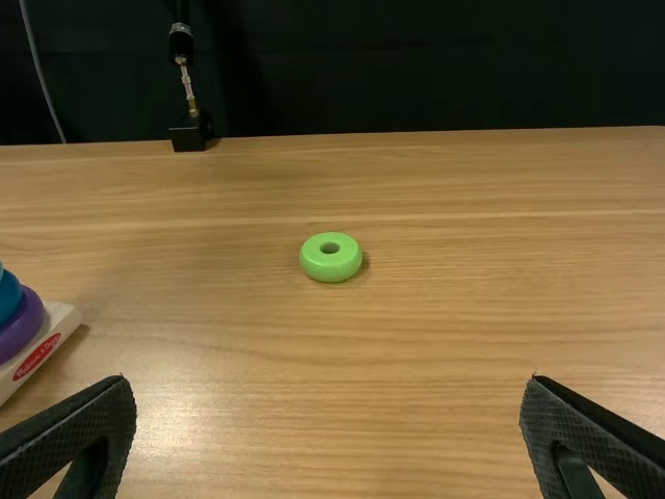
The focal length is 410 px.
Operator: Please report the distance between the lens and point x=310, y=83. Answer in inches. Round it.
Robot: Approximately 27 inches.
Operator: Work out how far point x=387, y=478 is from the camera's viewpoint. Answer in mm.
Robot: Approximately 212 millimetres.
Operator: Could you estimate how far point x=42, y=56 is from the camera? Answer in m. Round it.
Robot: Approximately 0.70 metres.
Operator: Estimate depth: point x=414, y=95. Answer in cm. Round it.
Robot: Approximately 68 centimetres.
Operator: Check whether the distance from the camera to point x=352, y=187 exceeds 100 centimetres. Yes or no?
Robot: No.
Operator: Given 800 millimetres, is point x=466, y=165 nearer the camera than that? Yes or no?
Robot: Yes.
